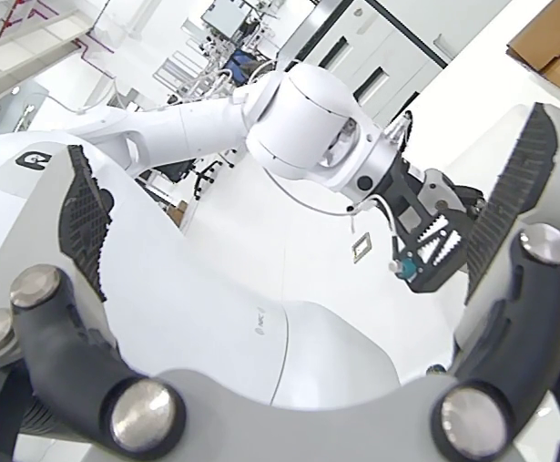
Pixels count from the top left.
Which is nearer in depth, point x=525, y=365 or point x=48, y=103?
point x=525, y=365
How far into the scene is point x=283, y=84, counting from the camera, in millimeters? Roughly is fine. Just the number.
389
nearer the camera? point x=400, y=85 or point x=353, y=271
point x=400, y=85
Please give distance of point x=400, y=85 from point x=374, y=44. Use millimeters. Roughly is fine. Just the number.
140
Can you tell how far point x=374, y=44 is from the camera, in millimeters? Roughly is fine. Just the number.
1043
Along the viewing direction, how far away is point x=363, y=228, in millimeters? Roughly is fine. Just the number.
2376
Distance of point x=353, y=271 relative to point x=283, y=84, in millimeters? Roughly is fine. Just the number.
1926
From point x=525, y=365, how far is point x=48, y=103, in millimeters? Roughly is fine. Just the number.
6882
